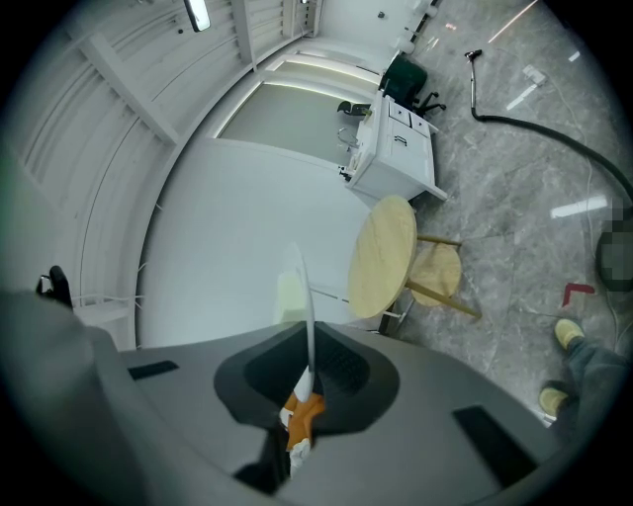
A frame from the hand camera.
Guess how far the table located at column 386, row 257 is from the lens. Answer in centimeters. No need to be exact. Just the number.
55

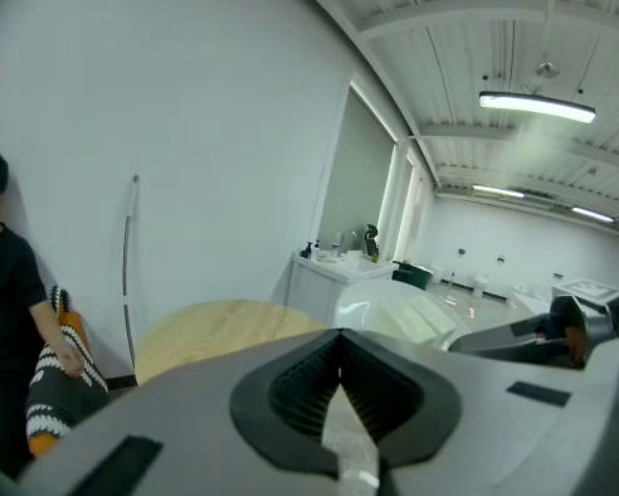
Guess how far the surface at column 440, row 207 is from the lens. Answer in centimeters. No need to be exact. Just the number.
425

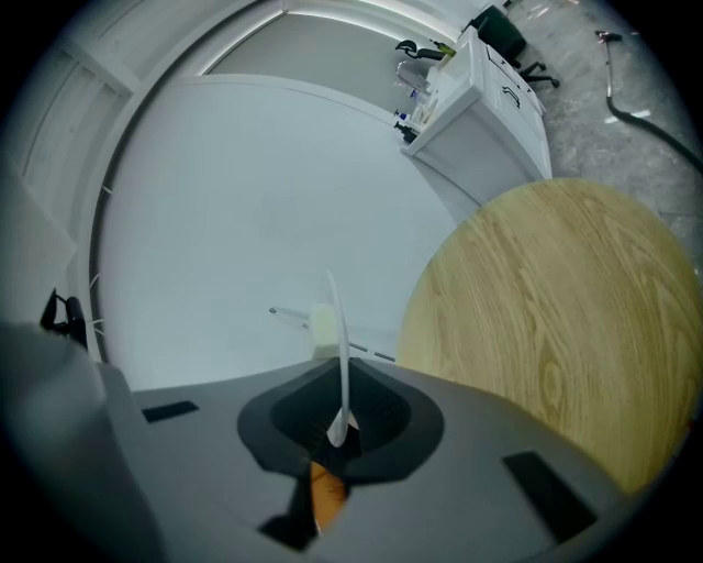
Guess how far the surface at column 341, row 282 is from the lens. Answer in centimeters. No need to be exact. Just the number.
79

